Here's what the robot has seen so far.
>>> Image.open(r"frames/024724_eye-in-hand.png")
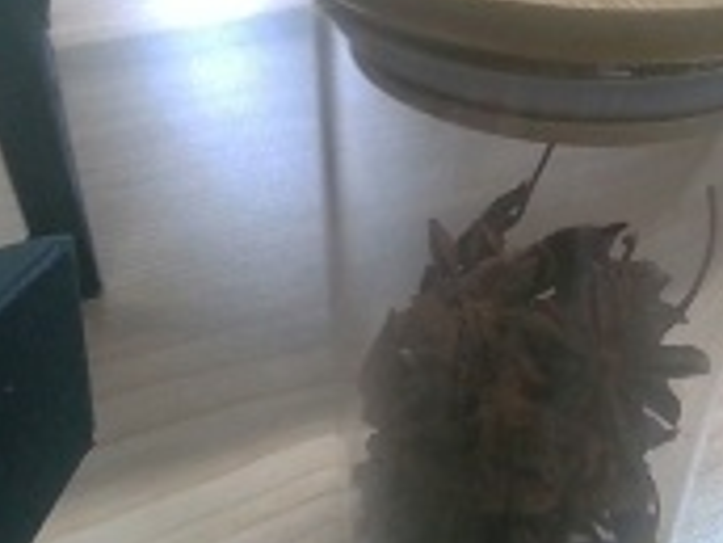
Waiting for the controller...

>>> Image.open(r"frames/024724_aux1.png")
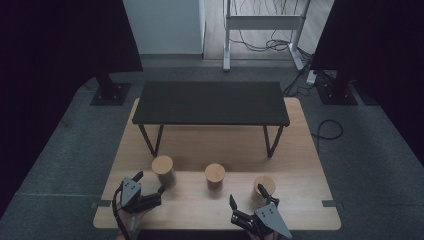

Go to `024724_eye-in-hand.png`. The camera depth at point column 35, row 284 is 0.088 m.
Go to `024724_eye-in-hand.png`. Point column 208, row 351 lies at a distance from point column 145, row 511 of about 0.062 m.
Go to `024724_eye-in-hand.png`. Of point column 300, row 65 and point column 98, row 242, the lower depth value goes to point column 98, row 242.
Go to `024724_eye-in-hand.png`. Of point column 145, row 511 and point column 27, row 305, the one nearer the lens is point column 27, row 305.
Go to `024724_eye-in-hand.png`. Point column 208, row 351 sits 0.304 m from the camera.
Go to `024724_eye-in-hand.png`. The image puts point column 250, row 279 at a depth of 0.333 m.
